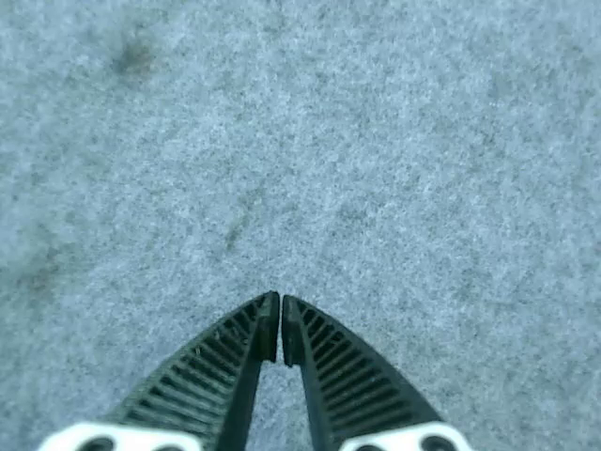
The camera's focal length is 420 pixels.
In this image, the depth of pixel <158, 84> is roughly 161 millimetres.
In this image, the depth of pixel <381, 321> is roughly 146 millimetres.
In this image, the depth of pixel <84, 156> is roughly 152 millimetres.
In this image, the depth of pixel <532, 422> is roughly 142 millimetres.
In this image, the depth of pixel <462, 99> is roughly 169 millimetres.
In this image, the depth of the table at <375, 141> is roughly 162 millimetres.
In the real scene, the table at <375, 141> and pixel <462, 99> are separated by 40 millimetres, point to point.
